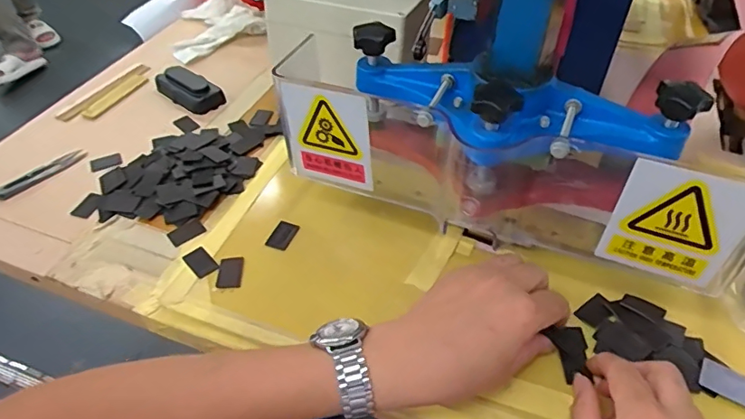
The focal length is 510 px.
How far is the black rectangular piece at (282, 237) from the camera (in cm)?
52.0
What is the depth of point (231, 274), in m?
0.486
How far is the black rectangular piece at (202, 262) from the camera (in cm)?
49.5
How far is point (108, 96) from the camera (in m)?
0.713
